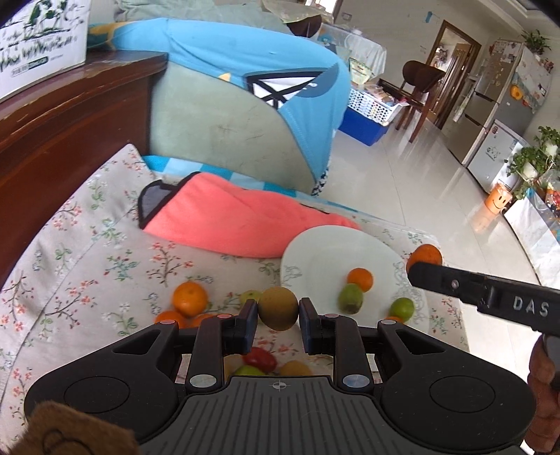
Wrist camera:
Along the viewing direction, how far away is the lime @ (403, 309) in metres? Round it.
0.27 m, roughly.
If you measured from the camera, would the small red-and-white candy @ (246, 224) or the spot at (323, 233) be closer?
This image doesn't seem to have a small red-and-white candy in it.
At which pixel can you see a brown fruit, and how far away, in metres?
(278, 308), 0.14 m
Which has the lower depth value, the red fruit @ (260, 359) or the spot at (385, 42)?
Should be the red fruit @ (260, 359).
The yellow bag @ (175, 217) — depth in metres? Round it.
There isn't a yellow bag in this view.
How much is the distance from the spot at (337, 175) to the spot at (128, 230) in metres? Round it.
Around 1.10 m.
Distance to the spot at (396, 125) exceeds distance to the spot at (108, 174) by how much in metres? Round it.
2.08 m farther.
